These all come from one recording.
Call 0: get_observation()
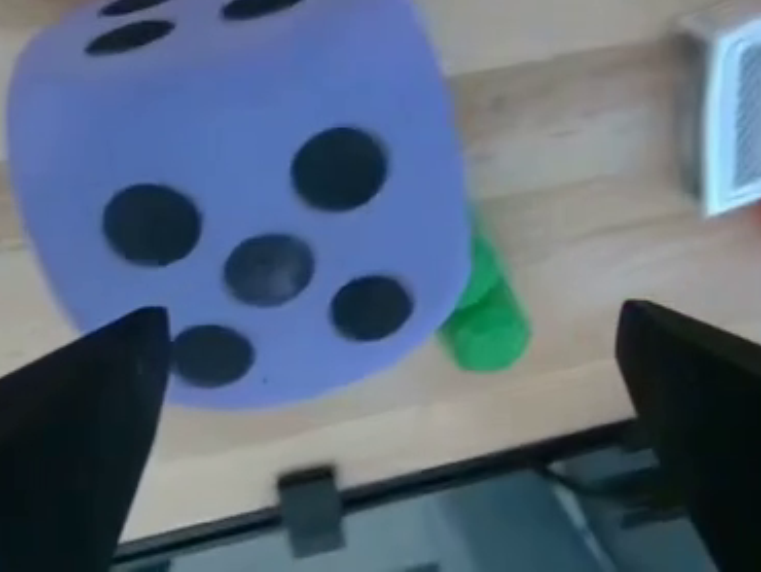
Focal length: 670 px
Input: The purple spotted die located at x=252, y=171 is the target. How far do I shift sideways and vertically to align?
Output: Left 2.3 cm; up 2.4 cm
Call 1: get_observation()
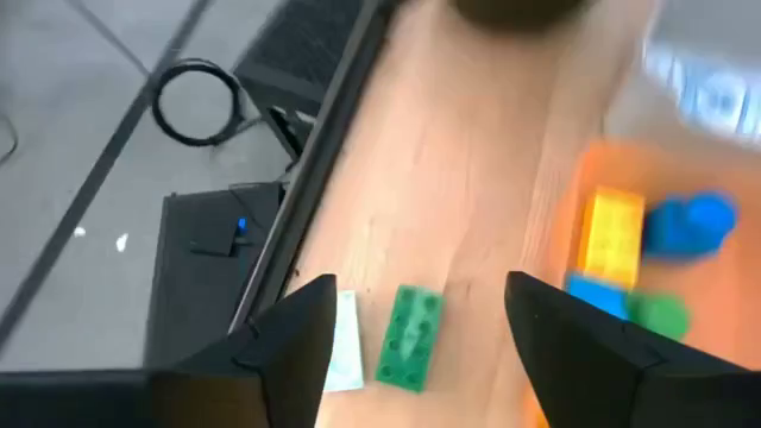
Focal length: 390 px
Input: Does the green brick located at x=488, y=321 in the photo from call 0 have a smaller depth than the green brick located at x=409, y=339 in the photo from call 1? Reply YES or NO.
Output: YES
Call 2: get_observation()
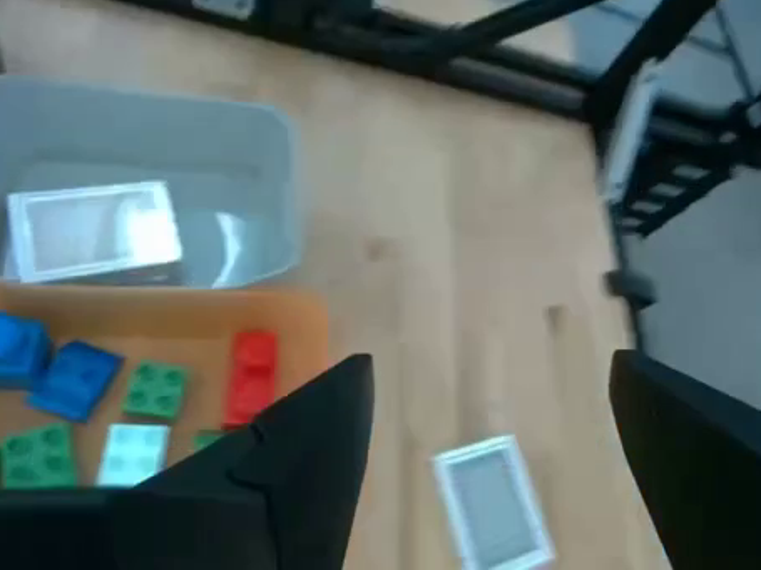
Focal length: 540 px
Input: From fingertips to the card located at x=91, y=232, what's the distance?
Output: ~34.0 cm
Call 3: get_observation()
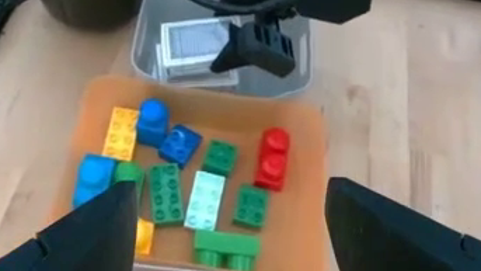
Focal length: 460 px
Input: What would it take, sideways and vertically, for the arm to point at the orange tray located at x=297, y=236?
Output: Right 10.5 cm; down 22.7 cm
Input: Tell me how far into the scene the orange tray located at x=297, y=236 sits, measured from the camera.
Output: ~47.6 cm
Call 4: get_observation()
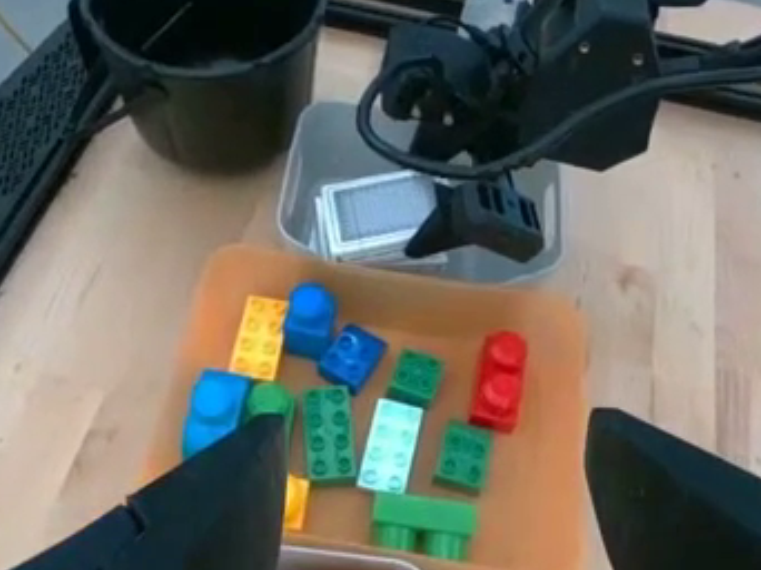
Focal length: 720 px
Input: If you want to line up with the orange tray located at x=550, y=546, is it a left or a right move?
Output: Right
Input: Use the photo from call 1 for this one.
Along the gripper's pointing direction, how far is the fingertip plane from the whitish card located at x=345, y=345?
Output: ~11.6 cm
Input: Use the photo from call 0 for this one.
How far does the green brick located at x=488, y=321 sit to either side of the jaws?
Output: Right 3.9 cm
